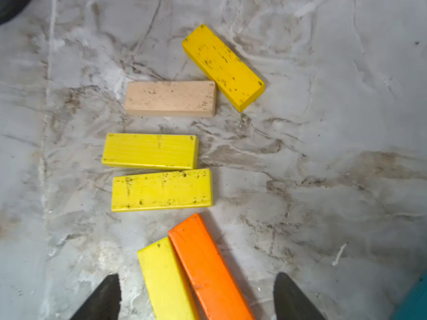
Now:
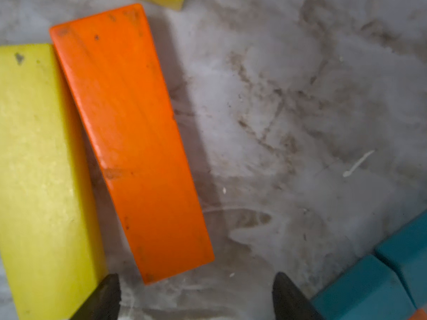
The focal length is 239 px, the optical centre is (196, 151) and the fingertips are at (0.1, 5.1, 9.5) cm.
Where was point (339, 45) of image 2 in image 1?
[293, 194]
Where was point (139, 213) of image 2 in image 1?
[214, 308]
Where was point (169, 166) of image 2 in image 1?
[222, 279]
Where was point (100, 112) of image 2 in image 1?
[189, 259]
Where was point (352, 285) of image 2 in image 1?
out of view
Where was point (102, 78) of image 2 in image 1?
[187, 245]
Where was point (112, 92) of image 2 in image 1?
[191, 249]
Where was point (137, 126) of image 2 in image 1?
[204, 261]
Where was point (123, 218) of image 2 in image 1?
[206, 310]
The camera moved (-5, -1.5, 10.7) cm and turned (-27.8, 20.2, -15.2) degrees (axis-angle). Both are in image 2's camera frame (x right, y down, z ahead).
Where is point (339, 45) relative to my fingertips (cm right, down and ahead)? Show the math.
In image 1: (293, 194)
Lens distortion: small
With the camera's turn undone = (293, 194) rotated by (27.8, -20.2, 15.2) degrees = (206, 89)
Parallax in x = 206 - 339 = -133 px
Pixels from centre = 206 - 196 = 10 px
Depth = (focal length * move right - pixels from centre * move ahead) / parallax = (239 * (-5) - 10 * 10.7) / (-133) = (-1195 - 107) / (-133) = -1302 / (-133) = 9.8 cm
Right of the camera: about 5.9 cm
Down from the camera: about -4.1 cm
Offset = (right, down, depth) - fingertips = (5.9, -4.1, 9.8) - (0.1, 5.1, 9.5) = (5.8, -9.2, 0.3) cm
Between the fingers? no
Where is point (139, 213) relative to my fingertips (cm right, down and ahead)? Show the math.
In image 1: (214, 308)
Lens distortion: small, but non-square pixels can throw off triangulation
Depth: about 8.7 cm
Right of the camera: about -2.1 cm
Down from the camera: about 2.1 cm
Offset = (right, down, depth) - fingertips = (-2.1, 2.1, 8.7) - (0.1, 5.1, 9.5) = (-2.2, -3.0, -0.8) cm
Between the fingers? no
